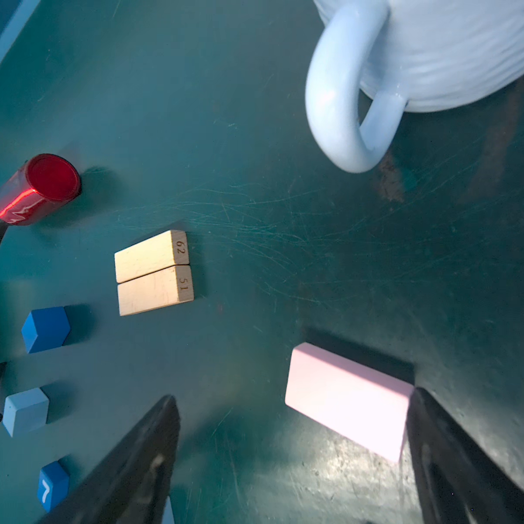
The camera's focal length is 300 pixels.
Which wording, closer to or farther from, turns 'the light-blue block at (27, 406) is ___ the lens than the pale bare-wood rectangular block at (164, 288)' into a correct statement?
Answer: farther from
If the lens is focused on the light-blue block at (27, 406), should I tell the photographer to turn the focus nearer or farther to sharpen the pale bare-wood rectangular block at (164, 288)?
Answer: nearer
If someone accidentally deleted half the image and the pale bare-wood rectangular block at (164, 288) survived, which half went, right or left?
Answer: right
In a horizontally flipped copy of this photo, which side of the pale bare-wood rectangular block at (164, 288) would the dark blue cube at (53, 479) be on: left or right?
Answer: right
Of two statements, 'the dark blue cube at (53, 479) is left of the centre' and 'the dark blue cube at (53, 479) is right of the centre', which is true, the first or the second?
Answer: the first
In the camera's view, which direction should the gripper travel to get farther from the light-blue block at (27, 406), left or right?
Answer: right
